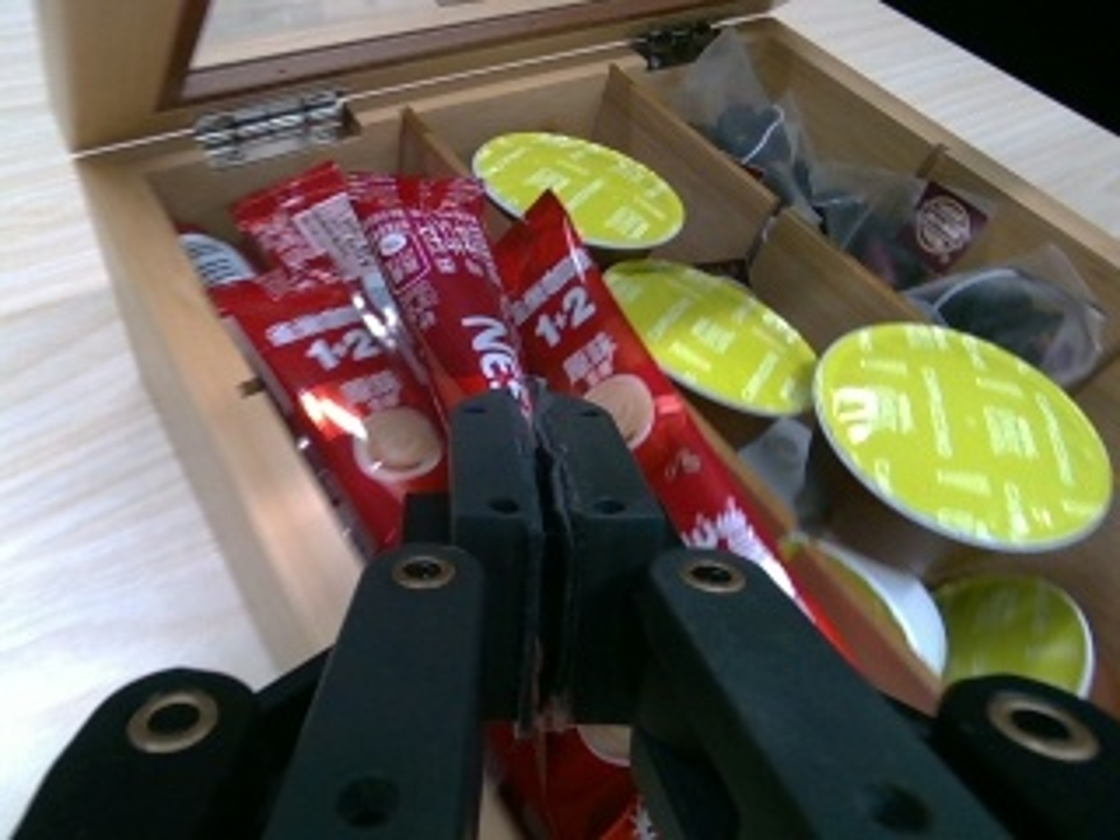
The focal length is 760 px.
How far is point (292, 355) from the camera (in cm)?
14.0
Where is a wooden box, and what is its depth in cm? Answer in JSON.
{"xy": [519, 64], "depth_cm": 21.5}
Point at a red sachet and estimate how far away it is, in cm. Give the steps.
Position in the image: (351, 393)
Opposite edges: (293, 422), (398, 358)
Size in pixels = sqrt((398 - 293)^2 + (422 - 358)^2) = 123 px
Real size ≈ 2.3 cm
Distance = focal length * real size / size in pixels = 760 * 2.3 / 123 = 14.2 cm
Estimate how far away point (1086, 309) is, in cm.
18.0
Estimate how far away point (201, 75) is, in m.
0.167
